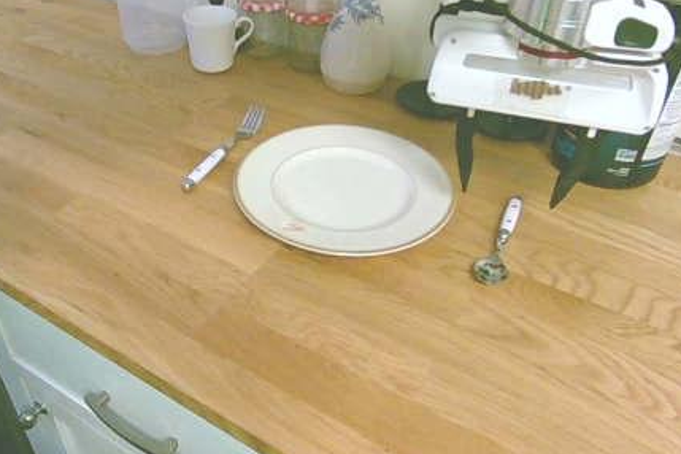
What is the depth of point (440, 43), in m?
0.563
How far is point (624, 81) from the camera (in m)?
0.520
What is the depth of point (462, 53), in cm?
55.8
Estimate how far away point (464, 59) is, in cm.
56.3
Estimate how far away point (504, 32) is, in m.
0.536
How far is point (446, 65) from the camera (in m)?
0.570
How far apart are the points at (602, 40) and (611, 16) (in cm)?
1.9
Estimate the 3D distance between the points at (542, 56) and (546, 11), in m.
0.042
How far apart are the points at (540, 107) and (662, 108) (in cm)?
9.4
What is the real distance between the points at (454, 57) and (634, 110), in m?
0.156
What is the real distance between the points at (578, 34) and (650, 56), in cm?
6.0
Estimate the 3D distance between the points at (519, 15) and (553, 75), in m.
0.067
